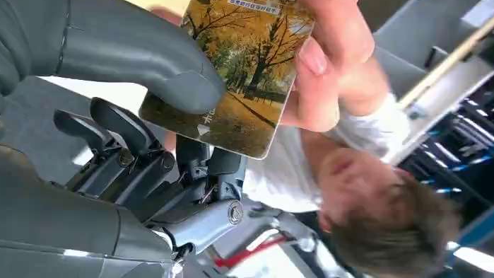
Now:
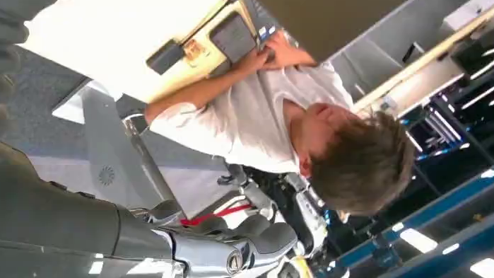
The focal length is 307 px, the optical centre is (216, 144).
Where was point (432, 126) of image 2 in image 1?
[465, 134]
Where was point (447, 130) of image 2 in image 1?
[482, 135]
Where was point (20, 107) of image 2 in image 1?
[41, 160]
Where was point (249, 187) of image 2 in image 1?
[283, 217]
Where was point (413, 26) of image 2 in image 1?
[428, 31]
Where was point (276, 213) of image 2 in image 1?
[318, 245]
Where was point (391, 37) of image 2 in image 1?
[407, 44]
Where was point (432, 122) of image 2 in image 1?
[463, 129]
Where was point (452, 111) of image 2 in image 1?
[484, 115]
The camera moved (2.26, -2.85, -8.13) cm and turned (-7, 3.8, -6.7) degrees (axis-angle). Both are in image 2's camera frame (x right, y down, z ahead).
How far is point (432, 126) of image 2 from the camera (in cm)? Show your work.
Match in image 1: (465, 134)
Lens distortion: small
With the camera's turn undone = (465, 134) rotated by (7, -3.8, 6.7) degrees = (436, 124)
Disparity in x = 436 - 432 = 4 px, too small to triangulate
Depth ≈ 542.6 cm
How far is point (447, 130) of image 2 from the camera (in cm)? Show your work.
Match in image 1: (482, 135)
Lens distortion: small
With the camera's turn undone = (482, 135) rotated by (7, -3.8, 6.7) degrees = (451, 127)
Disparity in x = 451 - 447 = 4 px, too small to triangulate
Depth ≈ 524.1 cm
